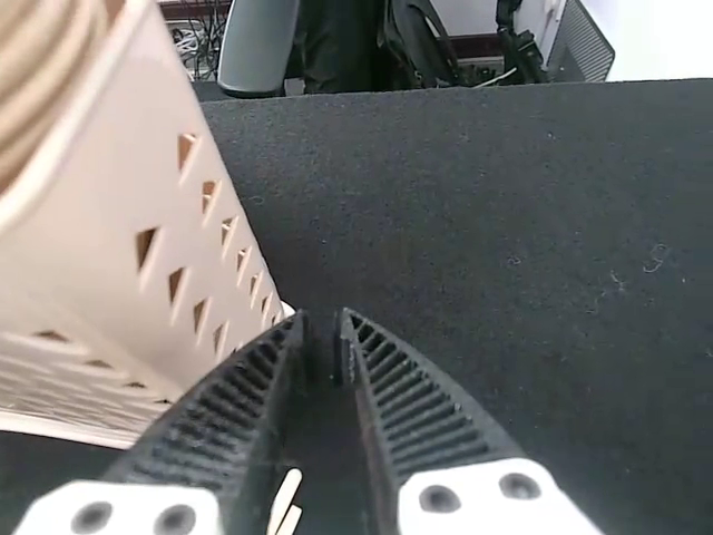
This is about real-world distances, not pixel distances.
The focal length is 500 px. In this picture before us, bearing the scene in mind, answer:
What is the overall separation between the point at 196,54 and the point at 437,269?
1.75 meters

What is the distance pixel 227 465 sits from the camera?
0.276 feet

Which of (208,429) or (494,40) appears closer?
(208,429)

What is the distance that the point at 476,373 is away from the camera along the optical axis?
219 millimetres

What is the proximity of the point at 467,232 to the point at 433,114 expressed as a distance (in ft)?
0.34

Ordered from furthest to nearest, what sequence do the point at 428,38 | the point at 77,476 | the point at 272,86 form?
the point at 428,38 → the point at 272,86 → the point at 77,476

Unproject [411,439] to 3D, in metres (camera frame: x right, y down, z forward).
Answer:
(0.011, 0.032, 0.091)

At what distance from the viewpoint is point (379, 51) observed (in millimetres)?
1075

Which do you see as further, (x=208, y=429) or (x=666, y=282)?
(x=666, y=282)

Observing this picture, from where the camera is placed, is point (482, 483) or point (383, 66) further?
point (383, 66)

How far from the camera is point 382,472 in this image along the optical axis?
87 mm

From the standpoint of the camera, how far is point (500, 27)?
1648mm

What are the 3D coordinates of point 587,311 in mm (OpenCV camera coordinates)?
(109, 23, 234)

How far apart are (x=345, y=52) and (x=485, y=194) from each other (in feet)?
2.88

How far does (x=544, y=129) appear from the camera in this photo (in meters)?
0.31

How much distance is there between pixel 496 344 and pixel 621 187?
0.13 m

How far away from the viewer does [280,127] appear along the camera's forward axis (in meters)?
0.34

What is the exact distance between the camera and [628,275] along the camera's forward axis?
24.4cm

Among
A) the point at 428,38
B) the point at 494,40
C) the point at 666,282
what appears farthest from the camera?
the point at 494,40

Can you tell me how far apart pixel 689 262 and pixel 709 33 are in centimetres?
81.0

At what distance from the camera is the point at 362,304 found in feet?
0.80

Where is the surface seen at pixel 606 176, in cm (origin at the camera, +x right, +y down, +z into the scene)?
(14.4, -4.7, 28.6)

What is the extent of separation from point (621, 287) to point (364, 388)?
7.25 inches
